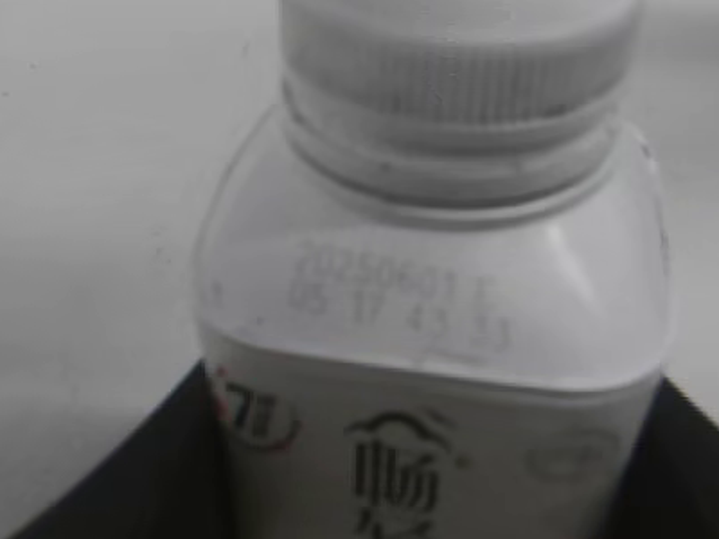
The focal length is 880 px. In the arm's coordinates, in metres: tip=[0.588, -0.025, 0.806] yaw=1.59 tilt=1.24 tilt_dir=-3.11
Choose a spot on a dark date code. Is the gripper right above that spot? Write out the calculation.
Dark date code: at (398, 313)
Where the gripper would land: below the picture
Gap right in the picture ≈ -0.002 m
Gap up in the picture ≈ -0.011 m, after correcting for the viewing angle (in raw pixels, the point is above the landing spot)
Picture right, in the arm's axes = (cos(yaw), sin(yaw)) = (cos(1.59), sin(1.59)) = (-0.019, 1.000)
Picture up, in the arm's axes = (-sin(yaw), cos(yaw)) = (-1.000, -0.019)
Move = gap right · picture right + gap up · picture up = -0.002 · (-0.019, 1.000) + (-0.011) · (-1.000, -0.019) = (0.011, -0.002) m
Goal = tip + move = (0.588, -0.025) + (0.011, -0.002) = (0.599, -0.027) m
Distance to move = √(0.011² + (-0.002)²) = 0.011 m
Lined up (within 0.02 m)? 0.011 < 0.02, so yes
